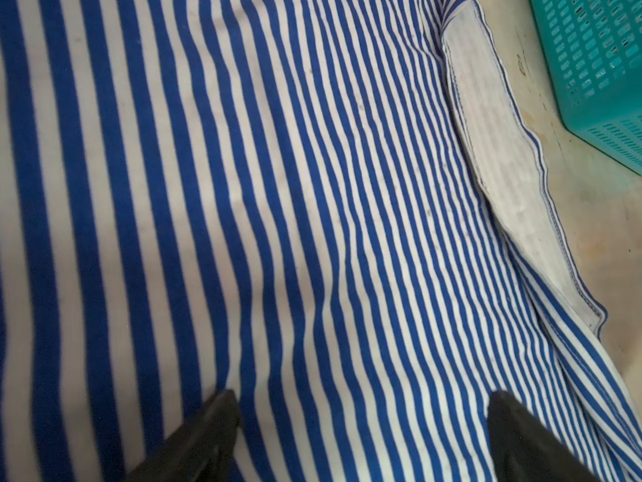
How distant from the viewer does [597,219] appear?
289mm

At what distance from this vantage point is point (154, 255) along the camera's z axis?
10.3 centimetres

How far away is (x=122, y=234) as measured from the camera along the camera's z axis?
0.328ft

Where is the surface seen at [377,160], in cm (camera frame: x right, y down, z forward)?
(3.0, -3.9, 15.9)

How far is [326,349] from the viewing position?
12.3 centimetres

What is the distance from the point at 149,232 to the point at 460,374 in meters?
0.145

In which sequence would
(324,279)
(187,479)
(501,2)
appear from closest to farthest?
(187,479) → (324,279) → (501,2)

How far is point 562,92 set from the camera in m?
0.306

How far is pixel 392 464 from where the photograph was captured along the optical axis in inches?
4.87

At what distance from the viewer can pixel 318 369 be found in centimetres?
11.9

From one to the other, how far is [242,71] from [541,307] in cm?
21.7

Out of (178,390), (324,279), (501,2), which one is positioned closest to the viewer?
(178,390)

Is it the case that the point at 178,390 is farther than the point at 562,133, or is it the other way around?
the point at 562,133

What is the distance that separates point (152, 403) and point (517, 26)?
407 mm

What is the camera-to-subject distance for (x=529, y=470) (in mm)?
70

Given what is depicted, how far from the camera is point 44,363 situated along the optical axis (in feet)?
0.284

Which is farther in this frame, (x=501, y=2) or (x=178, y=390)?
(x=501, y=2)

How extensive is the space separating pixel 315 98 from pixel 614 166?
43.2 centimetres

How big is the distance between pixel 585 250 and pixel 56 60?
1.151ft

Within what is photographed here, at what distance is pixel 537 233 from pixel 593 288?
0.093 metres

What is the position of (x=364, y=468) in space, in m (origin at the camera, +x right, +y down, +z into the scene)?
(0.017, 0.078, 0.118)

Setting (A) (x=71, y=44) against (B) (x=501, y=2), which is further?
(B) (x=501, y=2)

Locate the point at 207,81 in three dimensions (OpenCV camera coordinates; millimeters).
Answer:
(-42, -57, 123)
